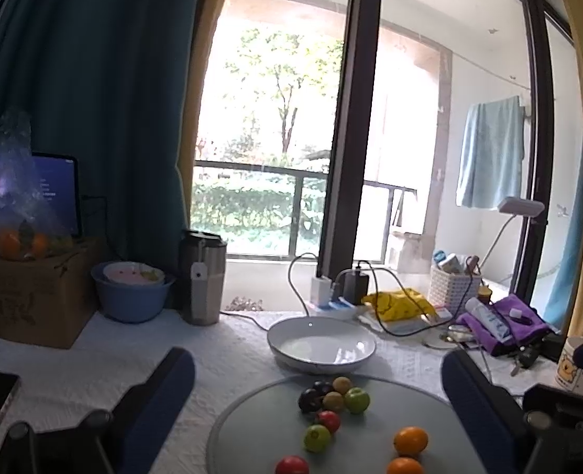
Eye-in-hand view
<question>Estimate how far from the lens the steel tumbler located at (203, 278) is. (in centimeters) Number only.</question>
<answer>53.7</answer>
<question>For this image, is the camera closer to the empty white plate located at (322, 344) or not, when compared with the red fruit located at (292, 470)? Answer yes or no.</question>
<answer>No.</answer>
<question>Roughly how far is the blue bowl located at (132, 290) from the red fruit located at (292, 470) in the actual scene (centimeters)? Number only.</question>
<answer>38.6</answer>
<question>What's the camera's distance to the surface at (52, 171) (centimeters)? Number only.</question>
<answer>47.8</answer>
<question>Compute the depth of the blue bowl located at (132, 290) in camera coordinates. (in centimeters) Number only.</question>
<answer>47.9</answer>
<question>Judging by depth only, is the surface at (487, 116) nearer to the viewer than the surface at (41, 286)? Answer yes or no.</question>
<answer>No.</answer>
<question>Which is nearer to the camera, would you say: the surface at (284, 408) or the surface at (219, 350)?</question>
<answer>surface at (284, 408)</answer>
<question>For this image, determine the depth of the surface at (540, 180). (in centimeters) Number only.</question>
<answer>94.4</answer>
